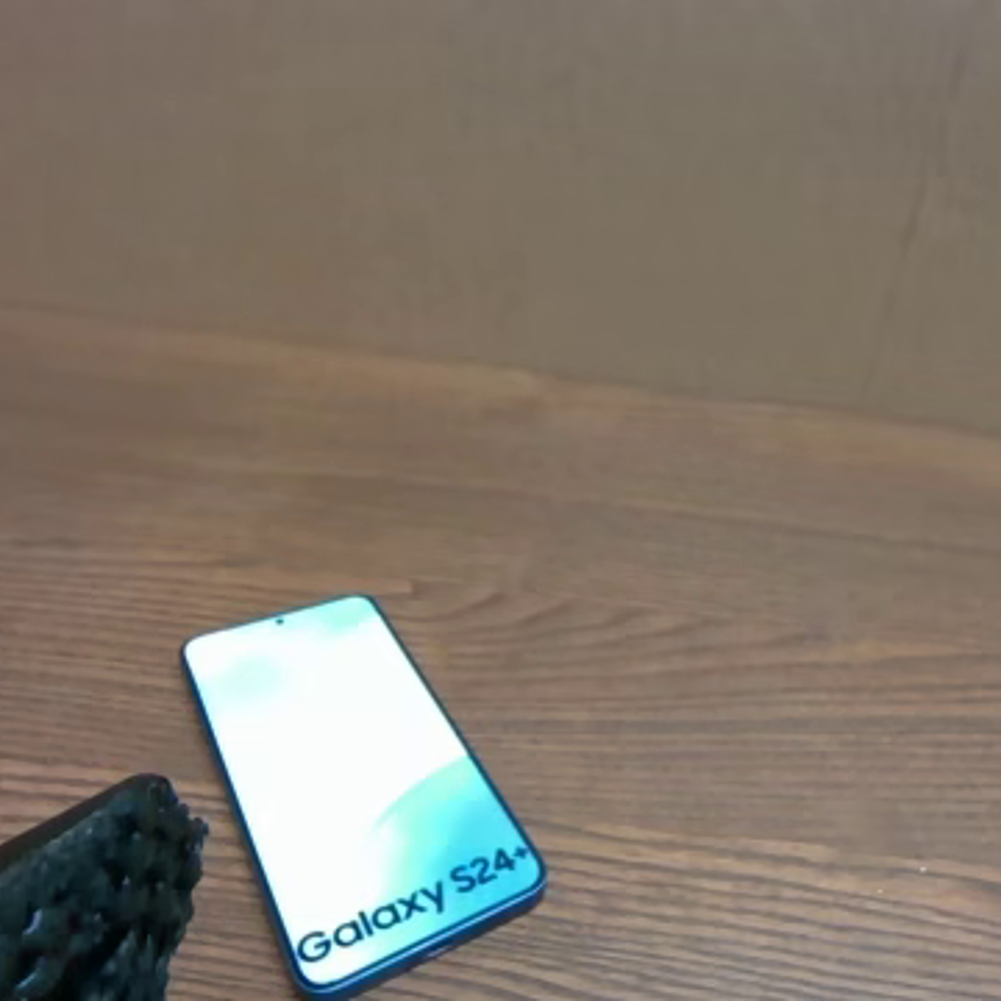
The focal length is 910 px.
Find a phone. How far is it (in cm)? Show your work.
Location: (399, 866)
Edge pixels: (246, 825), (469, 748)
Size in pixels = sqrt((469 - 246)^2 + (825 - 748)^2) = 236 px
Actual size ≈ 7.2 cm
Distance from the camera = focal length * actual size / size in pixels = 910 * 7.2 / 236 = 27.8 cm
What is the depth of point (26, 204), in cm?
58.0
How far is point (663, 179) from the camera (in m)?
0.562
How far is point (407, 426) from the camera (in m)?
0.530
